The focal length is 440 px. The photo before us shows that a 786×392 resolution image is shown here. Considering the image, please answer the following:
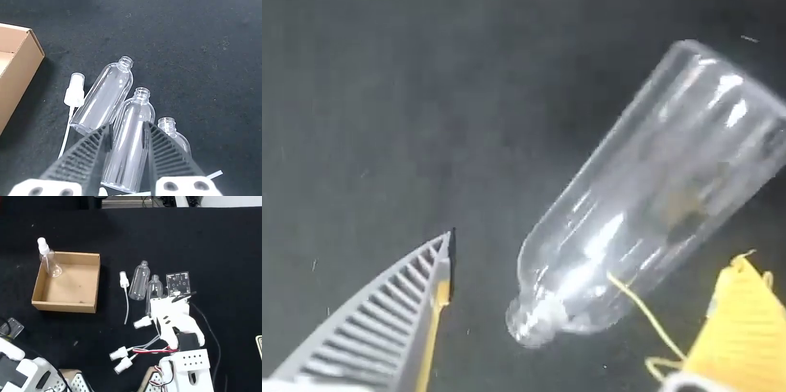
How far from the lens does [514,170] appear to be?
0.17 metres

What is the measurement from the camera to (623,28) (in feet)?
0.47

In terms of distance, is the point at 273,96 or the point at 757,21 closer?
the point at 757,21

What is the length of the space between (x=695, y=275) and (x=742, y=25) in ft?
0.28

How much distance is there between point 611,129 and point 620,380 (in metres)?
0.11

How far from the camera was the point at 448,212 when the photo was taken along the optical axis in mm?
185

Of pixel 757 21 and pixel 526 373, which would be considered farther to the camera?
pixel 526 373

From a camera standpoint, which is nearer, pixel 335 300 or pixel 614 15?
pixel 614 15

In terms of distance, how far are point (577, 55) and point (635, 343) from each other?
11.5 cm

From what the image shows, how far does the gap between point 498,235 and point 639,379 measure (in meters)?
0.08

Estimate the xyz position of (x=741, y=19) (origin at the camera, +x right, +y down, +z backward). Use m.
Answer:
(0.066, -0.054, -0.136)

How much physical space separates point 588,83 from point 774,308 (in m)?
0.09

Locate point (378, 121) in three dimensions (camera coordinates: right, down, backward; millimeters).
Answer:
(-61, -31, -180)

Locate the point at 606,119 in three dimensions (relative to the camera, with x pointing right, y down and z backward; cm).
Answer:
(2.9, -2.7, -15.5)

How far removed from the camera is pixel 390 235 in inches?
7.72

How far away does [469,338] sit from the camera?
20.1 cm

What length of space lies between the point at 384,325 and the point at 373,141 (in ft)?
0.36

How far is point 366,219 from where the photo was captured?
0.646 feet

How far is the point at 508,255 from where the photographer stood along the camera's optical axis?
0.18 m

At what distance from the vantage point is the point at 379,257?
20.1 centimetres

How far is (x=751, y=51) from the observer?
0.452 feet
